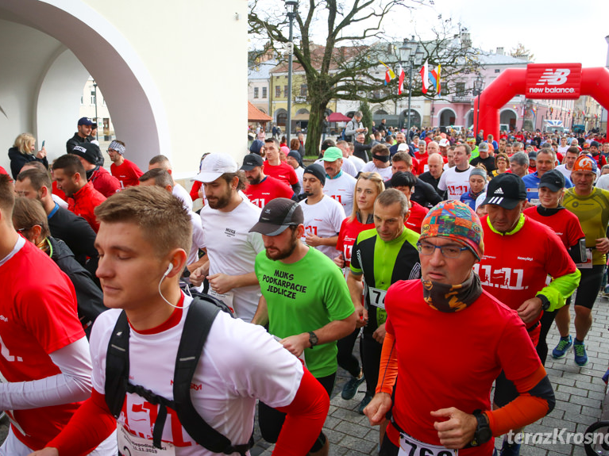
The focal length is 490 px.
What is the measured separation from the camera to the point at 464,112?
77752 mm

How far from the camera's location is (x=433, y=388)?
2314 millimetres

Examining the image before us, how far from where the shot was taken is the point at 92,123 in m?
11.3

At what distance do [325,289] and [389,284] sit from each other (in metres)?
0.76

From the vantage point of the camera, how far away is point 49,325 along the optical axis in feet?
7.32

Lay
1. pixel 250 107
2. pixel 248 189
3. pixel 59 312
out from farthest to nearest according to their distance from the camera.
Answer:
pixel 250 107, pixel 248 189, pixel 59 312

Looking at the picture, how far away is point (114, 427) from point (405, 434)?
1.41m

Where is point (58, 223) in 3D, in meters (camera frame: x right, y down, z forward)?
(-2.24, -0.04, 4.40)

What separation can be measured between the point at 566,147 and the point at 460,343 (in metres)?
17.1

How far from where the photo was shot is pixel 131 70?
34.5 ft

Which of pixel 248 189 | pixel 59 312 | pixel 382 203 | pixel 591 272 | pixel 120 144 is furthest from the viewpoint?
pixel 120 144

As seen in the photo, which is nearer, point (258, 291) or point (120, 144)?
point (258, 291)

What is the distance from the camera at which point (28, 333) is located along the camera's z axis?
2343 millimetres

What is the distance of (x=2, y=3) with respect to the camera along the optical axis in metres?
8.72

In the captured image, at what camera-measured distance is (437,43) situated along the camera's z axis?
2264cm

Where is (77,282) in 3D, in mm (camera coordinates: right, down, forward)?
(-1503, 363, 3204)

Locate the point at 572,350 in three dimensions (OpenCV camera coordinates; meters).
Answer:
(3.36, 1.53, 6.09)

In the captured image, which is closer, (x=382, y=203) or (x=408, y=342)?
(x=408, y=342)

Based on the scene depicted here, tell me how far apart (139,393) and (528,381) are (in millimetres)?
1673

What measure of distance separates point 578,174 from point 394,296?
193 inches

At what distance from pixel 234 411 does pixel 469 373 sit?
3.62ft

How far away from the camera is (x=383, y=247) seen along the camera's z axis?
13.2ft

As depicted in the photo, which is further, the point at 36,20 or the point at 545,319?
the point at 36,20
